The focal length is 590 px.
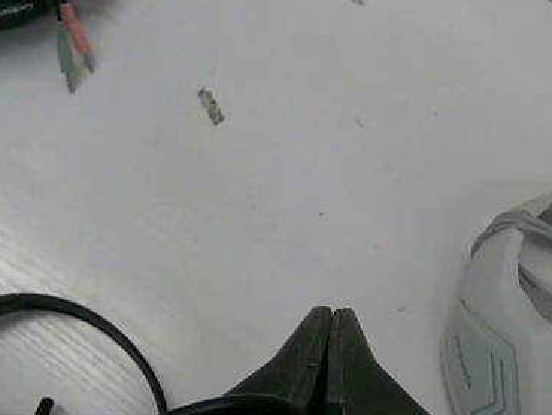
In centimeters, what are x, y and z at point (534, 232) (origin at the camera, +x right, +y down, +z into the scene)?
(17.3, 1.6, 37.3)

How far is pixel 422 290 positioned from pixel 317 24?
235mm

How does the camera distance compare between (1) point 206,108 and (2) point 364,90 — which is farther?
(2) point 364,90

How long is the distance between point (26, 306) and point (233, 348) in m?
0.13

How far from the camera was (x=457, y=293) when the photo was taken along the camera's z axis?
0.43 m

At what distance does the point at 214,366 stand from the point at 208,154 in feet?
0.49

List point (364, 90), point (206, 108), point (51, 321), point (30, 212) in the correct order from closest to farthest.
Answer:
point (51, 321) → point (30, 212) → point (206, 108) → point (364, 90)

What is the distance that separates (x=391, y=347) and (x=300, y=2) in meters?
0.29

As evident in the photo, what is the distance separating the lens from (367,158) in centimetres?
45.5

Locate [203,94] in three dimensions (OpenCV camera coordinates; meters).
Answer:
(-0.052, -0.083, 0.451)

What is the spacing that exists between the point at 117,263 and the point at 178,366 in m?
0.08

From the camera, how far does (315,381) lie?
0.09 m

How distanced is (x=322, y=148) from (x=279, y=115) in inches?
1.62

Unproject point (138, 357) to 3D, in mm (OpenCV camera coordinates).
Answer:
(-83, 91, 363)

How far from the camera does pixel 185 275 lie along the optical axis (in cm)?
40.0

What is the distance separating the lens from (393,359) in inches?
15.75

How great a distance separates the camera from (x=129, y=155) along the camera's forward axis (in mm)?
424

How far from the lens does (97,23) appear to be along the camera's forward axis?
0.46 m

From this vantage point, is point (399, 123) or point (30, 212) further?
point (399, 123)

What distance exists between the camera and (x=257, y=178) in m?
0.43

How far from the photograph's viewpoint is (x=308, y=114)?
1.510 ft

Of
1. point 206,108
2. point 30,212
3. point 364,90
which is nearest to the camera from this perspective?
point 30,212

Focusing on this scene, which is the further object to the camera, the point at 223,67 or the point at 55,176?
the point at 223,67
